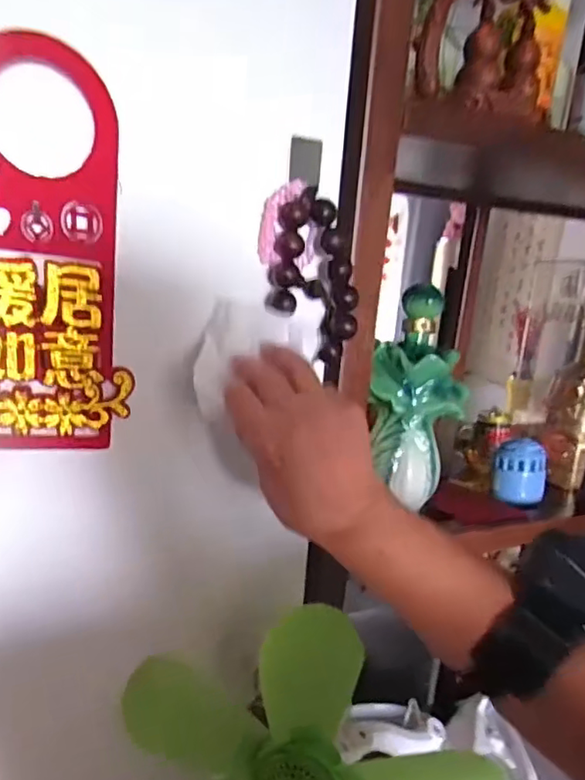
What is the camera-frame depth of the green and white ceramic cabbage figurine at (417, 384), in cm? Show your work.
Opposite edges: (428, 284), (409, 510)
Physical size across the line of sight ≈ 24.7 cm
Apparent size = √((428 − 409)² + (510 − 284)²) = 227 px
Focal length ≈ 590 px
Depth = focal length × physical size ÷ apparent size = 590 × 24.7 ÷ 227 = 64.2 cm
